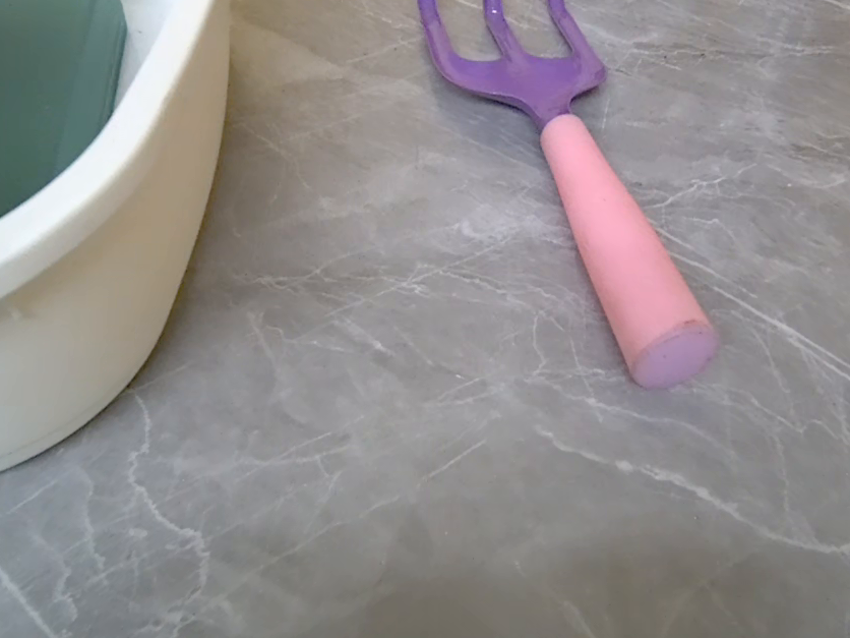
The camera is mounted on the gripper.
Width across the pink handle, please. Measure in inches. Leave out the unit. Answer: 0.9
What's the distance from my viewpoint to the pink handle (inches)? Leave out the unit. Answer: 7.5
